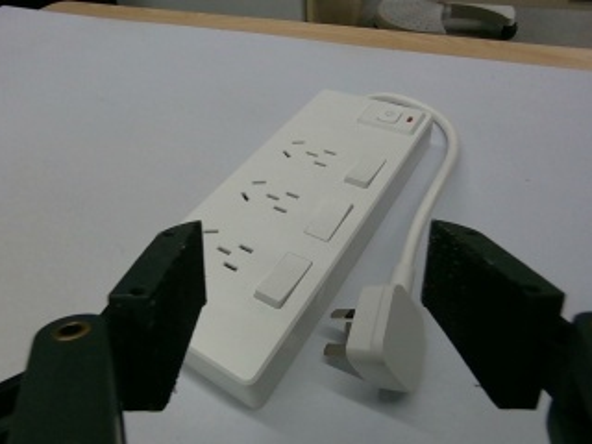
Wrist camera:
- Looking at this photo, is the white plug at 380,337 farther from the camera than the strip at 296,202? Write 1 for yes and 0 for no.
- 0
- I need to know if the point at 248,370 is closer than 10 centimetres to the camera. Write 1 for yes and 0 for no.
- 0
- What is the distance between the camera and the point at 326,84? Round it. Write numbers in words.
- Thirty-six centimetres.
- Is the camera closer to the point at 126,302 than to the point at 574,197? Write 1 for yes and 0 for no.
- 1
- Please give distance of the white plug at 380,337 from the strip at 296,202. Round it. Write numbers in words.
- Nine centimetres.
